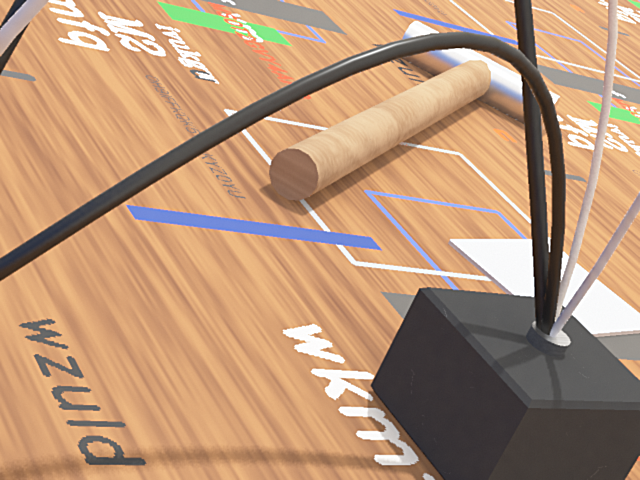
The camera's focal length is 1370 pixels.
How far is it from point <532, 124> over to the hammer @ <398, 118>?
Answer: around 26.7 cm
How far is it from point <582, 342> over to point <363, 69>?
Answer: around 19.5 cm
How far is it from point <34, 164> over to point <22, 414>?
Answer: around 17.5 cm
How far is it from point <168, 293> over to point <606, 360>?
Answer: around 16.4 cm
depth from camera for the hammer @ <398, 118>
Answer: around 73.6 cm
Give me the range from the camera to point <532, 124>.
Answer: around 47.2 cm
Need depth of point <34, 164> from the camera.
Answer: around 56.6 cm
